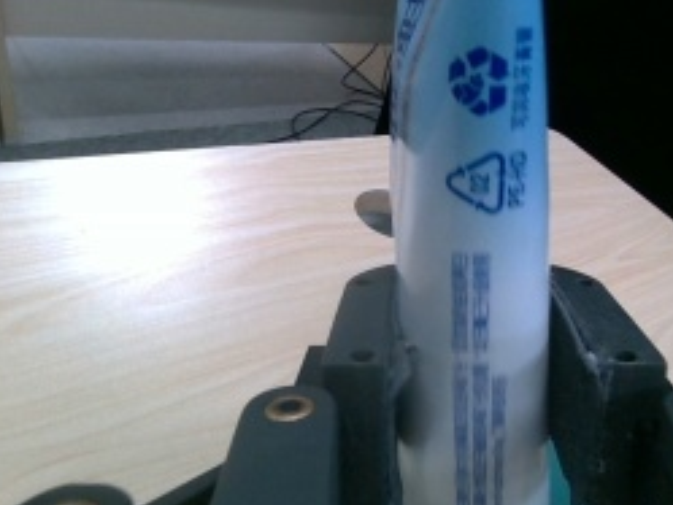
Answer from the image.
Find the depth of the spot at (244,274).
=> 29.6 cm
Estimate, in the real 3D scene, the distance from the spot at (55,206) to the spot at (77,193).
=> 1.4 cm
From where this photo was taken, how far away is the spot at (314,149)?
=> 40.4 cm
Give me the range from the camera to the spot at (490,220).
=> 7.5 cm
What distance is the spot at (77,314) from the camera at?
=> 25.4 cm
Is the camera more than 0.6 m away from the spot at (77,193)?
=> No
